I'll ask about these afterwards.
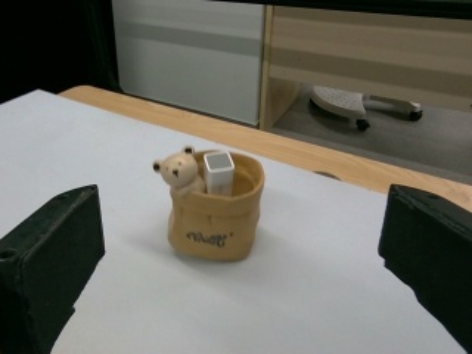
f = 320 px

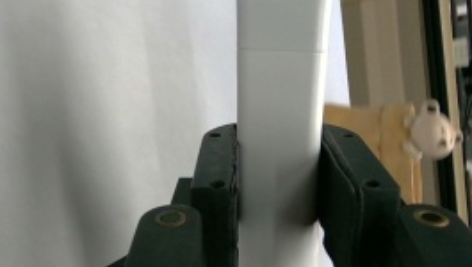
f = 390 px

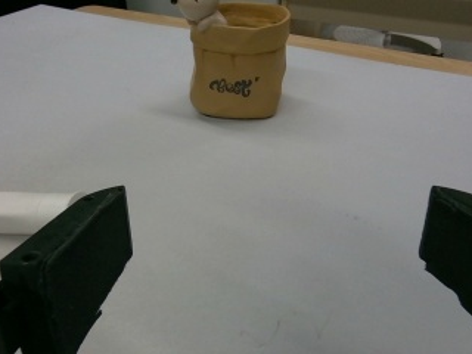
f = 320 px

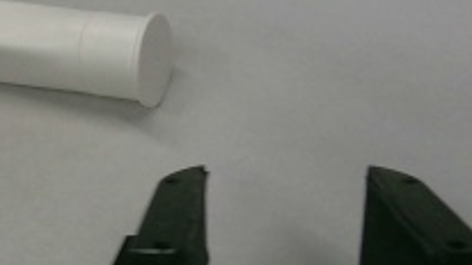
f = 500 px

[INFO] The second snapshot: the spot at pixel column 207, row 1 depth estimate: 19.1 cm
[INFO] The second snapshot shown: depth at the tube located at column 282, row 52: 7.9 cm
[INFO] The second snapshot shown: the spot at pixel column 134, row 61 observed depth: 14.3 cm
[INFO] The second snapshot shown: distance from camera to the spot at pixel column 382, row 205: 7.1 cm
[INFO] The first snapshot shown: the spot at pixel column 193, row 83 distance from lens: 163.4 cm
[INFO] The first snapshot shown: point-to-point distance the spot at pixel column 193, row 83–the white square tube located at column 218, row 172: 149.1 cm
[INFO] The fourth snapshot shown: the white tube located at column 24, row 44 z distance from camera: 14.6 cm
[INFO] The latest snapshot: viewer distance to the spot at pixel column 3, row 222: 13.2 cm
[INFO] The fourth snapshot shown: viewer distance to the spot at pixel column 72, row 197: 13.5 cm
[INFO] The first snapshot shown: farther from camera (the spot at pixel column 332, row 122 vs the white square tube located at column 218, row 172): the spot at pixel column 332, row 122
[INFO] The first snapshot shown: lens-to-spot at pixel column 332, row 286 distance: 26.6 cm
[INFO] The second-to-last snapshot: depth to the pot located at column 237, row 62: 23.5 cm
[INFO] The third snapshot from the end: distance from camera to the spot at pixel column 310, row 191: 8.9 cm
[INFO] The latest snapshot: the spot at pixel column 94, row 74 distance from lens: 14.4 cm
